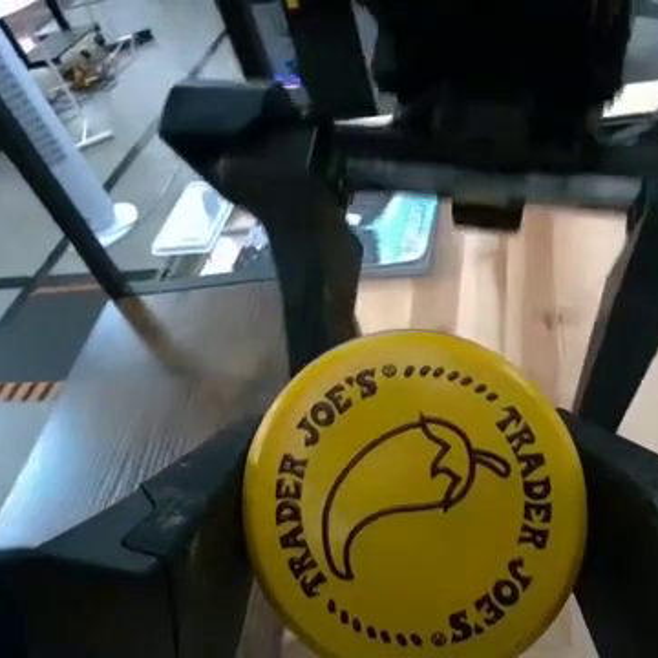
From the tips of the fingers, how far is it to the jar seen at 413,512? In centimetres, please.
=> About 3.0 centimetres from the jar seen at 413,512.
